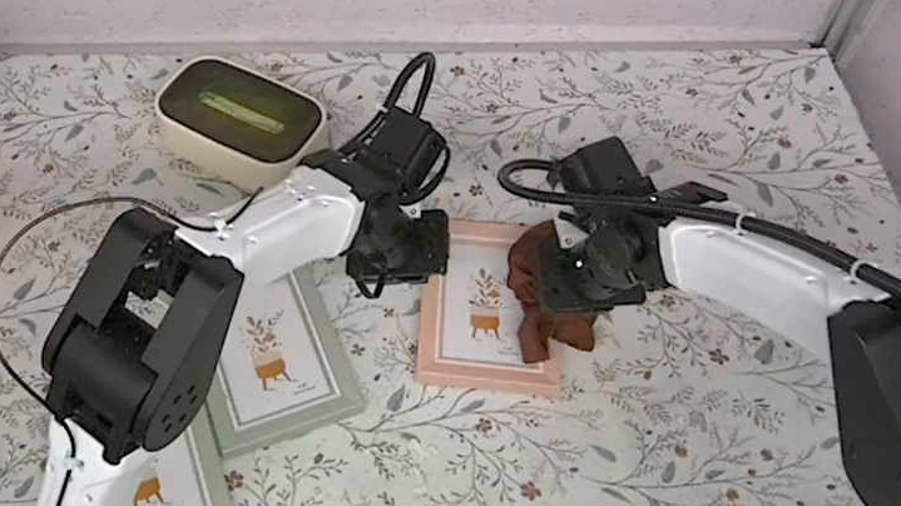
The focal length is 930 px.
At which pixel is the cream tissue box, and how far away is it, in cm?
(218, 123), 107.9 cm
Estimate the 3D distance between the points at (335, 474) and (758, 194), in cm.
59.3
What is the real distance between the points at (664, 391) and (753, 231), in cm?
36.5
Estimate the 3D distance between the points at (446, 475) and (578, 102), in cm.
51.7
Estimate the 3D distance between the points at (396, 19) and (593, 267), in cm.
54.9
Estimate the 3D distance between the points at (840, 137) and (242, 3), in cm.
77.1
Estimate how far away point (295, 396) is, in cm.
92.8
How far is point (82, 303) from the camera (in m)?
0.586
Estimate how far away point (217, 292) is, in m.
0.560
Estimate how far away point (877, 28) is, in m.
1.206
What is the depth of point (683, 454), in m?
0.896
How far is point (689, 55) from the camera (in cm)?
124.2
